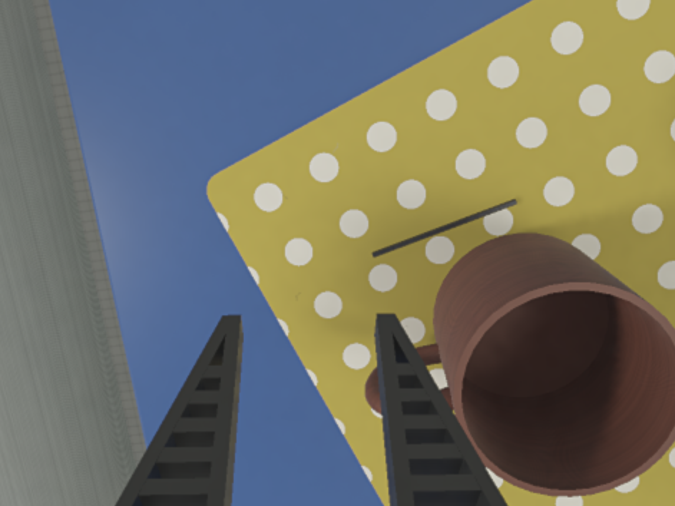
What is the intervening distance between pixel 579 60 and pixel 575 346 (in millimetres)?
138

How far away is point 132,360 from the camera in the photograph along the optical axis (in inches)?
14.16

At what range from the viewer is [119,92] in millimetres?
326

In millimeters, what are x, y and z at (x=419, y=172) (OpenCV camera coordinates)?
(39, -39, 328)

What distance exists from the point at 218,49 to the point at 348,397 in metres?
0.188

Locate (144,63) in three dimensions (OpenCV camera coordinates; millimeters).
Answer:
(-93, -91, 322)

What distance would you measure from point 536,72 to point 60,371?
842mm

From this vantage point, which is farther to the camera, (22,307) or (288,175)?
(22,307)

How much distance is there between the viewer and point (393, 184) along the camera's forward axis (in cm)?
33.0

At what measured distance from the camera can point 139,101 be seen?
32.7 cm

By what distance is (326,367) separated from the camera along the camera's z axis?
354 mm

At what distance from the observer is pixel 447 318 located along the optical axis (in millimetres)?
301

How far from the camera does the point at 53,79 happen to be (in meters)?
1.024

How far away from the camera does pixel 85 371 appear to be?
102.8cm

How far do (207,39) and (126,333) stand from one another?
157 millimetres

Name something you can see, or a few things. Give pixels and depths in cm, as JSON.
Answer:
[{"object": "mug", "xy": [555, 367], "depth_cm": 34.4}]
